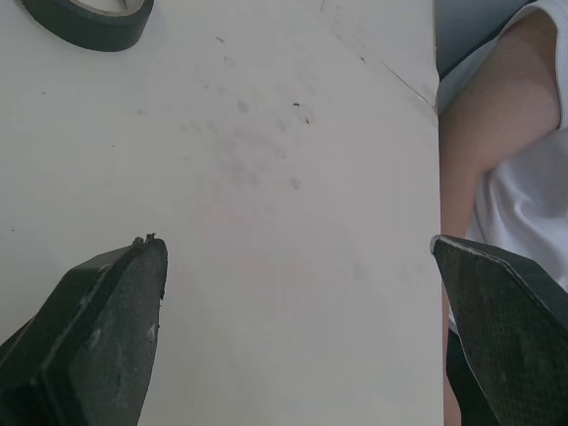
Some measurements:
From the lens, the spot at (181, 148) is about 6.4 inches away.
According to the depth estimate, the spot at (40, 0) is 5.7 inches from the camera.
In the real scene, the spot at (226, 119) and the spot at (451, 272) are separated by 5.0 inches, point to point.
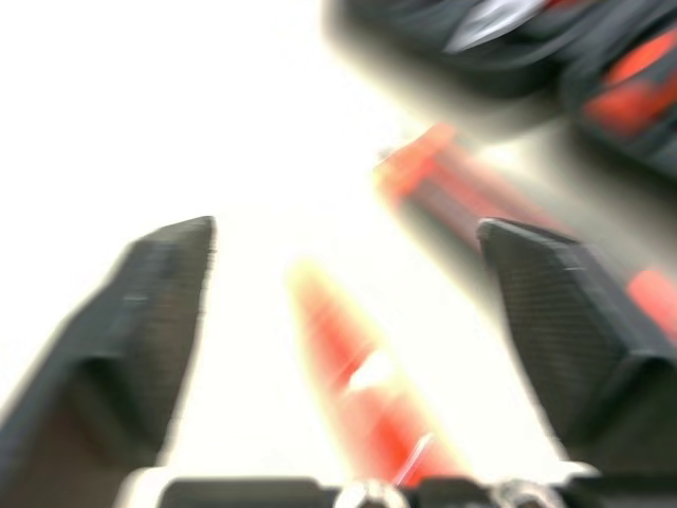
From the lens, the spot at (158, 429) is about 2.7 inches away.
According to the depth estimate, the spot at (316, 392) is 6.1 inches from the camera.
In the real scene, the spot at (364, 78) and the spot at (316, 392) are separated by 7.3 inches, point to point.
